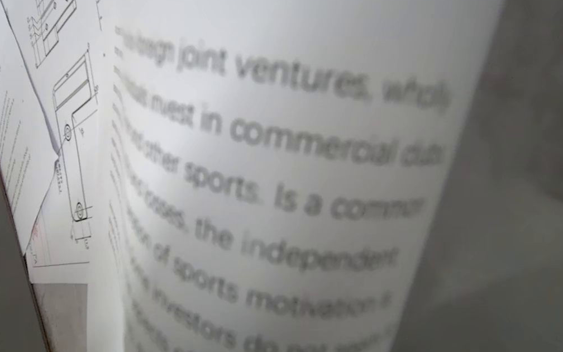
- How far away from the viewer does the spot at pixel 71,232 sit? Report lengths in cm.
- The camera is 19.6 centimeters from the spot at pixel 71,232.
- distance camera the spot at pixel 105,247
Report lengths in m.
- The spot at pixel 105,247 sits about 0.174 meters away.
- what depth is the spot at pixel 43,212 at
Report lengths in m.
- Roughly 0.221 meters from the viewpoint.
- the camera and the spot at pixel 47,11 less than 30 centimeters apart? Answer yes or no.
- Yes.
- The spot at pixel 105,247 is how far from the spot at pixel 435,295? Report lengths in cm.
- Around 14.8 centimeters, point to point.
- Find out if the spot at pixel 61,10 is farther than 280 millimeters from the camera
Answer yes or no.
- No.
